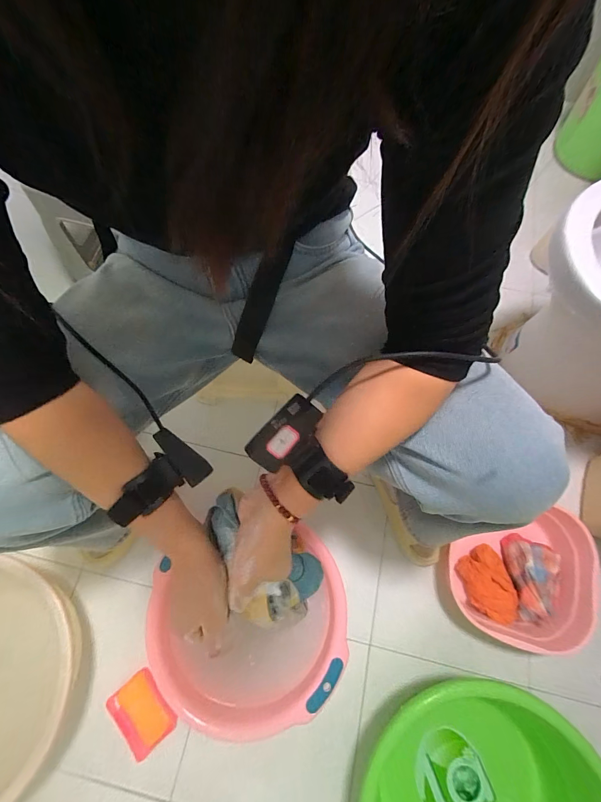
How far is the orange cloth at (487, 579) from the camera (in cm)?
67.4
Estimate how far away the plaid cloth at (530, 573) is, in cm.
65.0
